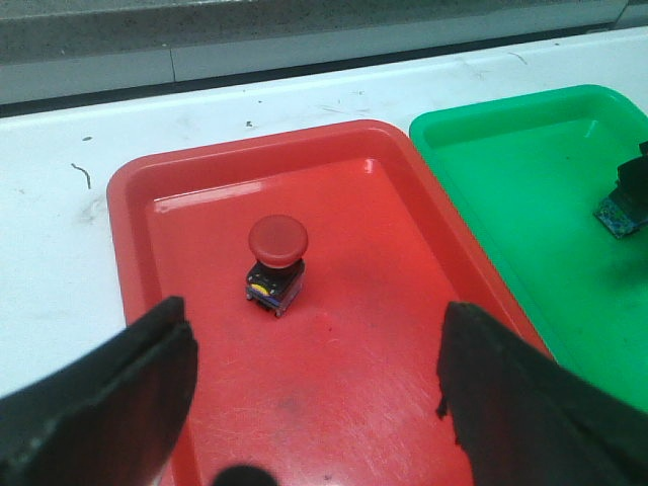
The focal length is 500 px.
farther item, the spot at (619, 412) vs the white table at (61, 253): The white table at (61, 253)
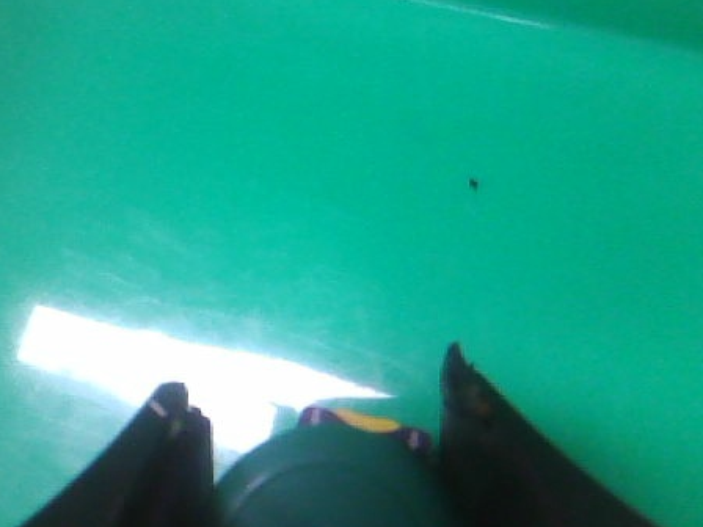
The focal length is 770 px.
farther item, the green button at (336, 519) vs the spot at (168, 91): The spot at (168, 91)
